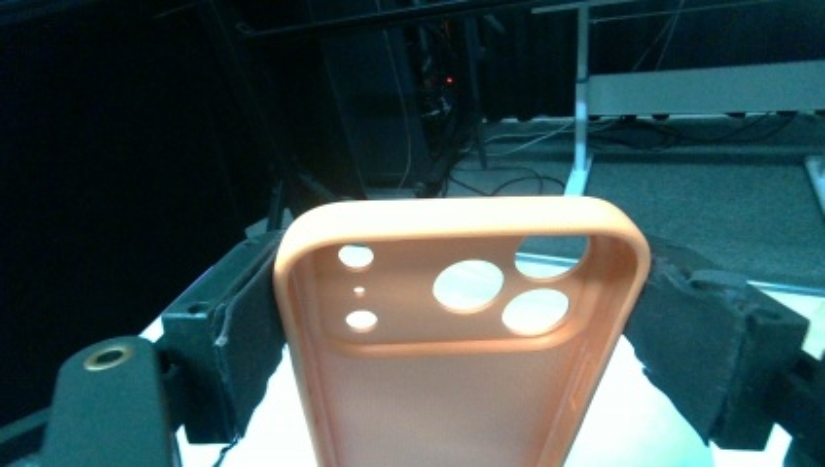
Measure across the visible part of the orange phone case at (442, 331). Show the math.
True size ≈ 7.1 cm
Endpoints: (285, 331), (621, 331)
Size in the image = 621 - 285 = 336 px
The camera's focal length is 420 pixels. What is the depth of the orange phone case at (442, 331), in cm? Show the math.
Distance = focal length × true size / size in the image = 420 × 7.1 / 336 = 8.9 cm
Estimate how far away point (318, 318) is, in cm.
9.3
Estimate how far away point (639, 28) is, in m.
1.556
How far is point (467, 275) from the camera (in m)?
0.500
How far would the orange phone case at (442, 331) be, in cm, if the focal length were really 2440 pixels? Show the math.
Distance = focal length × true size / size in the image = 2440 × 7.1 / 336 = 51.6 cm
